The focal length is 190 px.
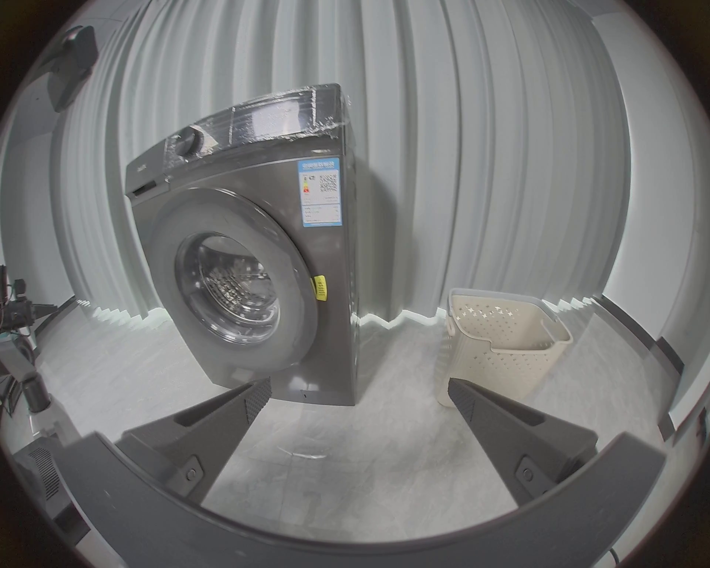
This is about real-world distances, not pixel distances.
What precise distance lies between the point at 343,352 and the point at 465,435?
50.4cm

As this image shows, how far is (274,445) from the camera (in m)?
0.464

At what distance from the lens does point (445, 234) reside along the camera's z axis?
836 mm

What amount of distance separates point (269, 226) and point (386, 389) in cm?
66.3

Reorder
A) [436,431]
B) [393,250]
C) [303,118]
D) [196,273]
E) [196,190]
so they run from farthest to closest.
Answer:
[393,250] > [436,431] > [196,273] > [196,190] > [303,118]

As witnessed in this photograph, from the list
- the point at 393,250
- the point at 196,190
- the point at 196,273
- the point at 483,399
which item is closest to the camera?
the point at 483,399

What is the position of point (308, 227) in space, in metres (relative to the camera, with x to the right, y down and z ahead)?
(-0.082, -0.097, 0.319)

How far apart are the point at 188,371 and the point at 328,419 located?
713 mm

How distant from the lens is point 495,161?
66.2 centimetres

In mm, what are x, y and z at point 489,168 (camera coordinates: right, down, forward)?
(608, -527, 679)

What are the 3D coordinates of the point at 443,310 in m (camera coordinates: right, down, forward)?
(0.504, 0.155, 1.041)

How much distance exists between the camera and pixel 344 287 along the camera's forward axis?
1.215ft

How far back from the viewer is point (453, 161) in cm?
68.5

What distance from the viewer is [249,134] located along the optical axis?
23.7cm

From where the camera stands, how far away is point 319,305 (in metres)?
0.395

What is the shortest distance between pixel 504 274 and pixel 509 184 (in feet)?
1.543

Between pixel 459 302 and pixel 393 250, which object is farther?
pixel 393 250

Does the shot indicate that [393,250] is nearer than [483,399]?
No

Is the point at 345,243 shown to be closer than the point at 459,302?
Yes

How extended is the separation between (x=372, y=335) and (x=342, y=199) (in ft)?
2.473

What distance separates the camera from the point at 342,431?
1.714 ft

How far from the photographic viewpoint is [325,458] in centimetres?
44.2

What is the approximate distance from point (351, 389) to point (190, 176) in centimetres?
66.5
